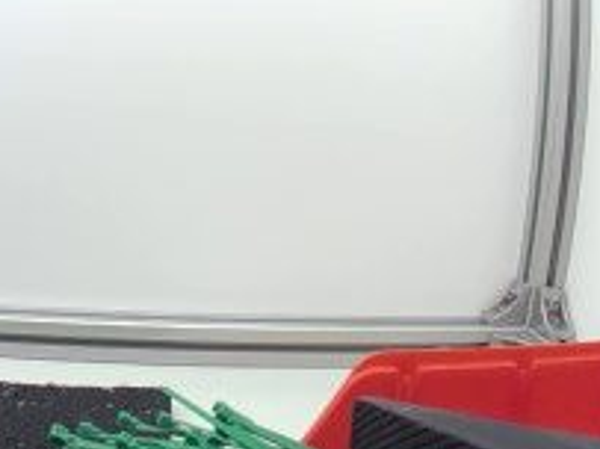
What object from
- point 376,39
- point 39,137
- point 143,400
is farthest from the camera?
point 376,39

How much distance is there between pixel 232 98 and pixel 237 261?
0.154 meters

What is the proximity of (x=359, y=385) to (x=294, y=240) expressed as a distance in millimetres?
330

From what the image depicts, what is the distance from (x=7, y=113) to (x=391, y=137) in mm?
364

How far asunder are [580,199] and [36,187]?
0.529 metres

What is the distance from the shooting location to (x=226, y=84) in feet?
1.984

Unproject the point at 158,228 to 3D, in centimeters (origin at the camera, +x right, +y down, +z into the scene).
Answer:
(-13.2, 0.4, 61.9)

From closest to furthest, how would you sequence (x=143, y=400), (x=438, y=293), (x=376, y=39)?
(x=143, y=400) < (x=376, y=39) < (x=438, y=293)

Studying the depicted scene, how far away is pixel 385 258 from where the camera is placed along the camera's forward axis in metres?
0.666

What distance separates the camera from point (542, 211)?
650mm

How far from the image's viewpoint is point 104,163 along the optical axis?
598 mm

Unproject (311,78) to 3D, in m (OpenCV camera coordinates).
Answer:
(0.013, -0.136, 0.618)

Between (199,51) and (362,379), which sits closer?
(362,379)

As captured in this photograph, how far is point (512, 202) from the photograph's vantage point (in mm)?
680

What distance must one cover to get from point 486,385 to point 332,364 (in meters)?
0.299

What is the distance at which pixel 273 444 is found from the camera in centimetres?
31.5

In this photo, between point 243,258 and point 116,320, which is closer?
point 116,320

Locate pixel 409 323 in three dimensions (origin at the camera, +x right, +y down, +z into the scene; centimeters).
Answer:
(11.0, 9.7, 65.8)

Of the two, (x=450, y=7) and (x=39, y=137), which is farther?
(x=450, y=7)

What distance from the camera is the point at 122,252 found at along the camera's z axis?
61.7 centimetres

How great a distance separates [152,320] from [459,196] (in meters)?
0.326

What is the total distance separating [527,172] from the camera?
67.6 cm

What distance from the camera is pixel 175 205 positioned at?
618mm
